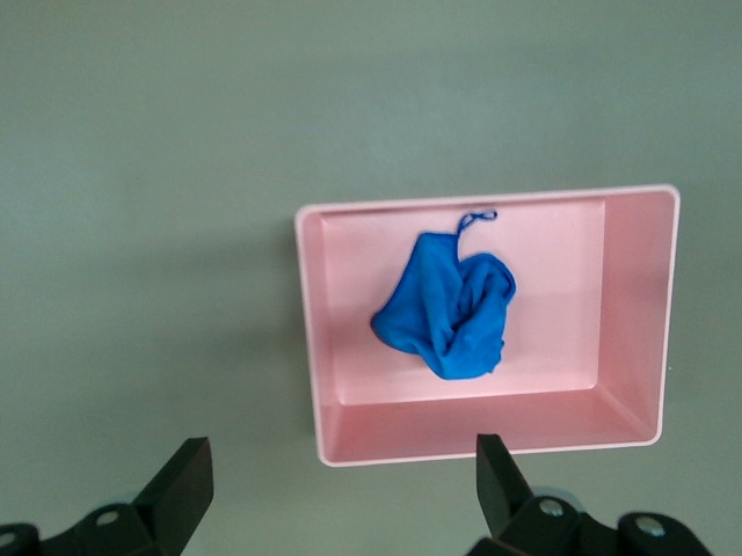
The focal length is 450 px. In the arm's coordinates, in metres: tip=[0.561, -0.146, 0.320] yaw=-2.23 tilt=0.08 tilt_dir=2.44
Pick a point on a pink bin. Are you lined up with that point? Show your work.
Pink bin: pixel (577, 381)
Where the gripper would land: (361, 277)
Offset right in the image: about 0.246 m
Offset up in the image: about -0.127 m
Image right, in the arm's axes = (cos(yaw), sin(yaw)) = (cos(-2.23), sin(-2.23)) = (-0.612, -0.790)
Image up, in the arm's axes = (-sin(yaw), cos(yaw)) = (0.790, -0.612)
Move = offset right * image right + offset up * image up = 0.246 * (-0.612, -0.790) + (-0.127) * (0.790, -0.612) = (-0.251, -0.117) m
New position = tip + move = (0.561, -0.146) + (-0.251, -0.117) = (0.310, -0.263) m
Distance to move = sqrt((-0.251)^2 + (-0.117)^2) = 0.277 m
Lined up (within 0.02 m)? 0.277 >= 0.02, so no
